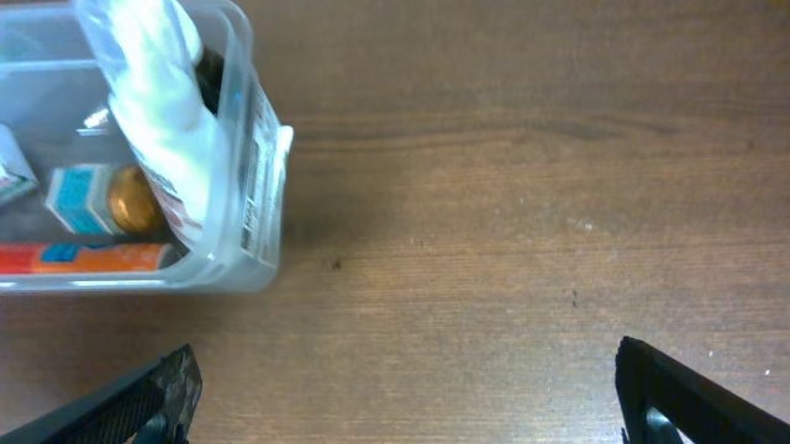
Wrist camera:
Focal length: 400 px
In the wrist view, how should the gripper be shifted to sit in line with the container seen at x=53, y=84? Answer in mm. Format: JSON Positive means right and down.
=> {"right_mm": -196, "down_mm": -48}
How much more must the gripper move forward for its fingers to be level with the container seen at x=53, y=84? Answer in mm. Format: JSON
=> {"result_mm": 168}
